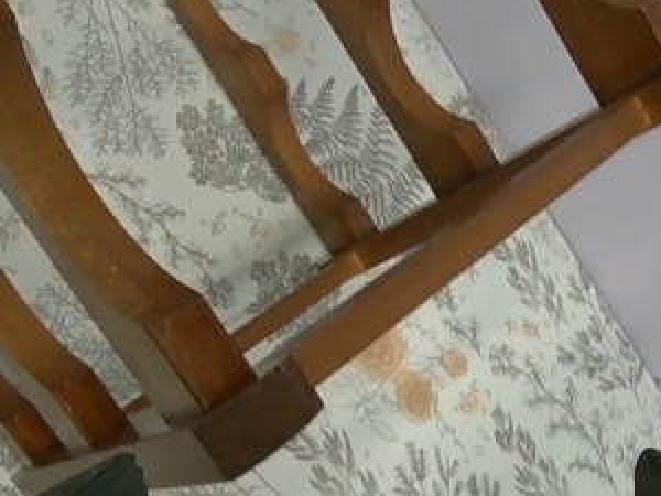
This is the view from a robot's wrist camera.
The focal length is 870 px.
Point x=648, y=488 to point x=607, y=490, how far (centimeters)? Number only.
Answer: 48.5
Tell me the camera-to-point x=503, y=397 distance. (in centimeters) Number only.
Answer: 55.8
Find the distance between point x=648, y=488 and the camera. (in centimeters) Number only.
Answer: 13.4
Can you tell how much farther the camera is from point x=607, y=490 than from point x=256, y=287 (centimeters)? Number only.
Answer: 8.3
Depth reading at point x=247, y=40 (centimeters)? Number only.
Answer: 49.6
